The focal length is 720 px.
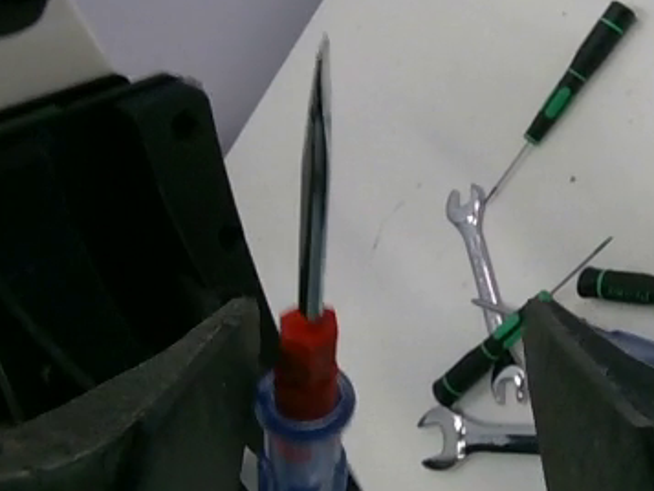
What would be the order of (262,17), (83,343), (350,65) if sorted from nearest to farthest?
(83,343) → (350,65) → (262,17)

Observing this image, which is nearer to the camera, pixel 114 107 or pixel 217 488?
pixel 217 488

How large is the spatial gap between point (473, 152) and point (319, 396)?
1.180 feet

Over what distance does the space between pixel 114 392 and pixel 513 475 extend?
34.0 centimetres

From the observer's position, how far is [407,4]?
583mm

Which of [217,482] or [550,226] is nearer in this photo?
[217,482]

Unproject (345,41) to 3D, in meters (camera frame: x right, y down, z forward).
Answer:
(0.017, -0.183, 0.639)

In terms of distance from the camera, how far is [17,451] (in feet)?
0.258

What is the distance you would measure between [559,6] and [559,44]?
3.0 centimetres

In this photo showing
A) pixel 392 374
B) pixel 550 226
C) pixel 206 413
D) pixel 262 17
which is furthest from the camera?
pixel 262 17

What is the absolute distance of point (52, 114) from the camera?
6.96 inches

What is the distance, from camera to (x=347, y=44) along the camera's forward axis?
634 mm

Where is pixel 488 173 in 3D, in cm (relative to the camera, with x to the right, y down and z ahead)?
(10.6, -4.8, 46.5)

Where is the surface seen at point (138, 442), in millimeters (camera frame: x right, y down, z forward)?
(-20, 22, 83)

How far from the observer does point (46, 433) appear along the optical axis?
8.6cm

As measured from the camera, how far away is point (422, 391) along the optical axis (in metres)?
0.462

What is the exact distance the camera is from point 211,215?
0.194m

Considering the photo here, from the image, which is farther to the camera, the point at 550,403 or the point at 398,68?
the point at 398,68

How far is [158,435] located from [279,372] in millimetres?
63

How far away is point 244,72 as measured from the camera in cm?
75.5

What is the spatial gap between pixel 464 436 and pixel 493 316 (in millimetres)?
73

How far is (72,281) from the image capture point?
172 mm

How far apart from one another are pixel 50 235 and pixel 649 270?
0.989ft
